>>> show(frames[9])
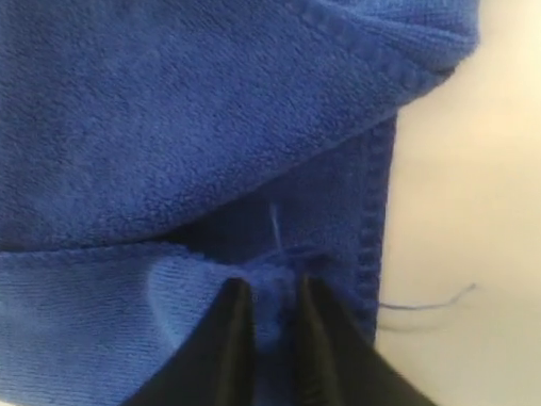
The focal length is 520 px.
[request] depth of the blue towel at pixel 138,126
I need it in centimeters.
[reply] 12 centimeters
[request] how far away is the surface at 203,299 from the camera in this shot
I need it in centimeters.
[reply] 12 centimeters
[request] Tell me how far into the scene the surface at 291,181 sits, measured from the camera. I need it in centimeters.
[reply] 13 centimeters
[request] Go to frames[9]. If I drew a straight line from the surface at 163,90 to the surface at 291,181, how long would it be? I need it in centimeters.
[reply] 4 centimeters
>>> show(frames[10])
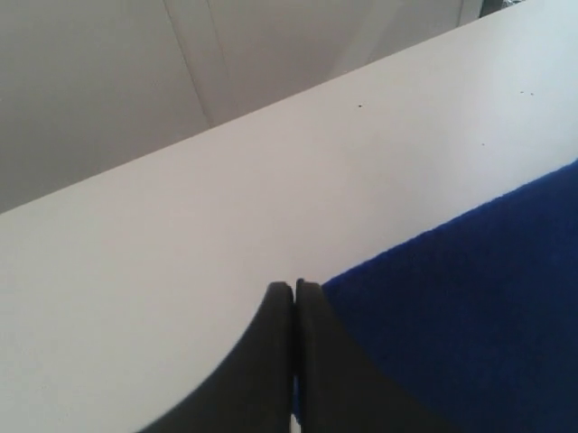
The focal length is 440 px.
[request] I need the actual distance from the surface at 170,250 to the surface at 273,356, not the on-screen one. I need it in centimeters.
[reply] 22 centimeters
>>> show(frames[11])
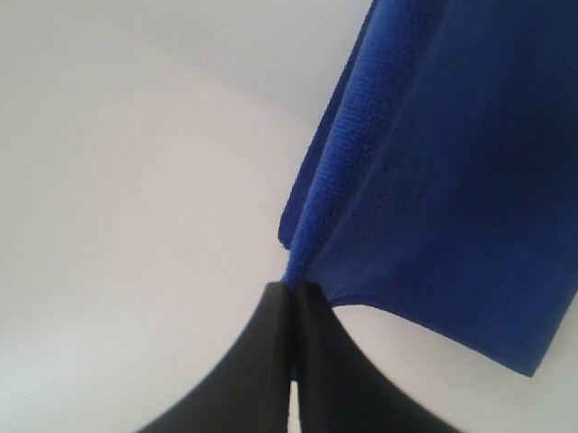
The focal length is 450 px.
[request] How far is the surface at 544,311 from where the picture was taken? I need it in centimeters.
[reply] 22 centimeters
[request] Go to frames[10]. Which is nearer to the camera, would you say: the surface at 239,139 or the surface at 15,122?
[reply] the surface at 239,139
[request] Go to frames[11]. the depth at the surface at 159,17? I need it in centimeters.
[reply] 30 centimeters
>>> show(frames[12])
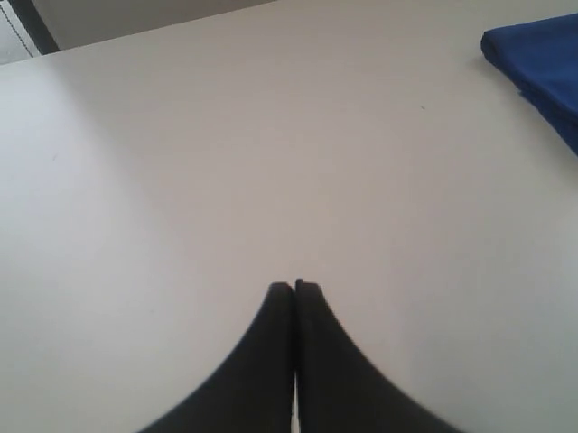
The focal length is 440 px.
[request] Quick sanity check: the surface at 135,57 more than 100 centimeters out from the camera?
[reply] no
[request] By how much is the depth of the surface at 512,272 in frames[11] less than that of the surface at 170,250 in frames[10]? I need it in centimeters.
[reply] 7 centimeters
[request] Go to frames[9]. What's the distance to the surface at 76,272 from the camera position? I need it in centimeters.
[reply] 14 centimeters
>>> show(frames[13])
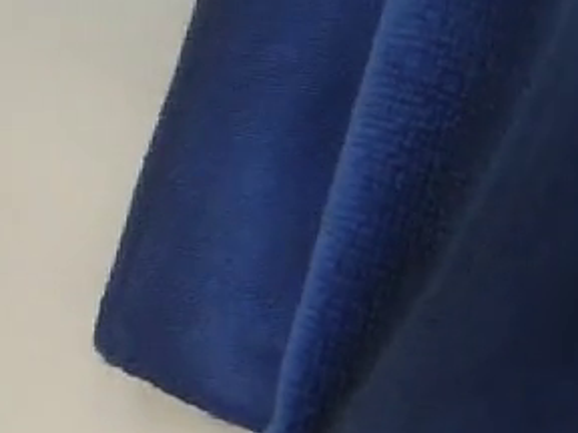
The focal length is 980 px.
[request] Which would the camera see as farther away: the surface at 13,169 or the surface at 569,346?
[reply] the surface at 13,169
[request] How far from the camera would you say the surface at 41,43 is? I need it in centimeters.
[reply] 31 centimeters
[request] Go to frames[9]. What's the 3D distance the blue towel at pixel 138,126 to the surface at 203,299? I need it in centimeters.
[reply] 4 centimeters
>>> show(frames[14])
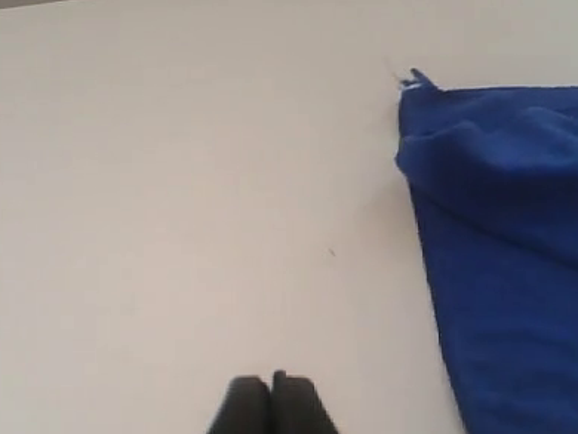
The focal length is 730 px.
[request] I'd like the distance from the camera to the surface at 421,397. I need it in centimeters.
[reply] 37 centimeters
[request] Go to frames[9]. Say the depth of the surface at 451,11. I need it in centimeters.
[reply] 11 centimeters
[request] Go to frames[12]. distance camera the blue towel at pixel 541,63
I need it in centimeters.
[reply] 39 centimeters
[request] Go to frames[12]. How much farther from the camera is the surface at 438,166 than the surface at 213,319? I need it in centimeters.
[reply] 6 centimeters
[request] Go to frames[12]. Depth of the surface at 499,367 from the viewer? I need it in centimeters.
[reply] 21 centimeters
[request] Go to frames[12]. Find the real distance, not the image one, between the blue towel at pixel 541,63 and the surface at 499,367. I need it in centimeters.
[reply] 29 centimeters
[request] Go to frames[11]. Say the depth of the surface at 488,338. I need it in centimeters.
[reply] 22 centimeters
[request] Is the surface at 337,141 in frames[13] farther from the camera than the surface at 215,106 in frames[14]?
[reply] no
